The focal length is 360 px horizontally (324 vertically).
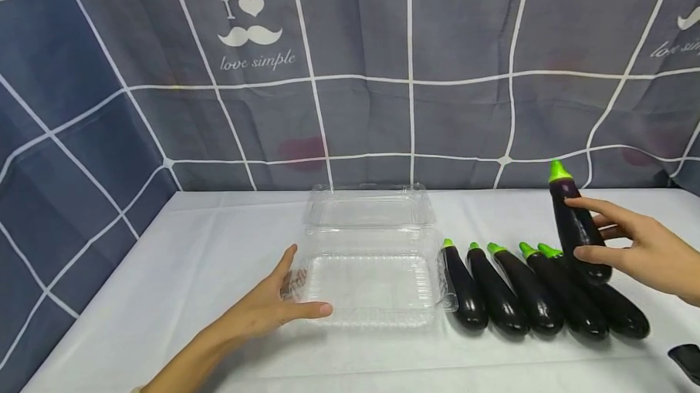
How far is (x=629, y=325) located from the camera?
0.415m

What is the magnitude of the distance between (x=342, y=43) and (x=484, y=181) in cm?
37.8

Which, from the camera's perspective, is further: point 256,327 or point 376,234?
point 376,234

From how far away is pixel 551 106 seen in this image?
567 millimetres

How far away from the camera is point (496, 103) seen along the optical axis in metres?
0.539

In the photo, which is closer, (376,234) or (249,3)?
(249,3)

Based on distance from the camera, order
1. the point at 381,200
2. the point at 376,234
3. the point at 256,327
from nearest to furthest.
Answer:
the point at 256,327 < the point at 376,234 < the point at 381,200

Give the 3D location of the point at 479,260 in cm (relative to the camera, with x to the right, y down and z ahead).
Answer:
(18.5, 10.3, 51.2)

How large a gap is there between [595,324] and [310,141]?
499 mm

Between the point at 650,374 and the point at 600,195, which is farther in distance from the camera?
the point at 600,195

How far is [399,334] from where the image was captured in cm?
44.6

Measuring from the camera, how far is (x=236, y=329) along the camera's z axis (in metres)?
0.371

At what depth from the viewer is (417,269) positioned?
20.78 inches

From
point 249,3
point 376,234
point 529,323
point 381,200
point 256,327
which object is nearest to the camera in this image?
point 256,327

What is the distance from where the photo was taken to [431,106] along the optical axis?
0.558 meters

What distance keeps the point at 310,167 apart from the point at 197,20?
31.6cm

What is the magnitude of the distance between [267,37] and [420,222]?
0.403m

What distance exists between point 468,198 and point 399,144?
0.181m

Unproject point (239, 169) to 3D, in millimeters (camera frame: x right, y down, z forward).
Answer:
(-214, -59, 687)

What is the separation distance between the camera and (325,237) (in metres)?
0.584

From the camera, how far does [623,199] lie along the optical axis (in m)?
0.612

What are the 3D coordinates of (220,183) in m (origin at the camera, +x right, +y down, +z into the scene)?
(-0.261, -0.029, 0.719)

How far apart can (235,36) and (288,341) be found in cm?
47.0
